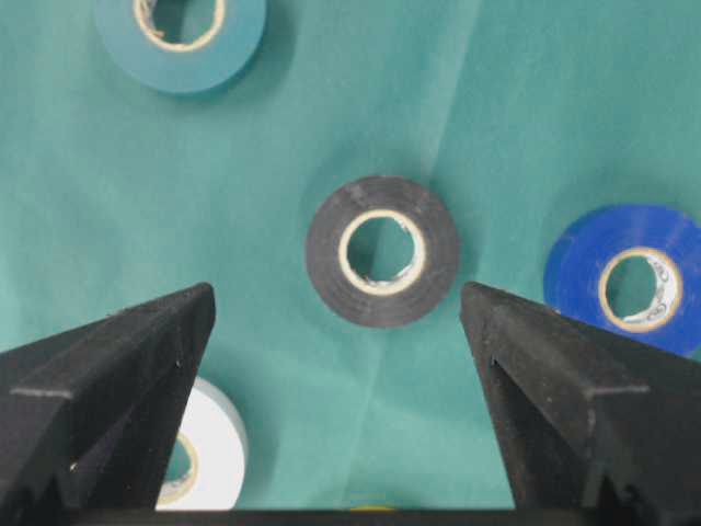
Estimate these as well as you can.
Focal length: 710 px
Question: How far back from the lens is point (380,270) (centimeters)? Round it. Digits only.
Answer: 32

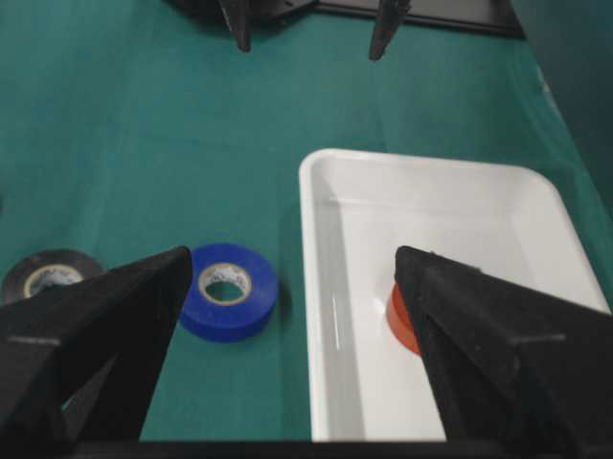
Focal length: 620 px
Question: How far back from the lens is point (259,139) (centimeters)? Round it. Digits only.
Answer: 56

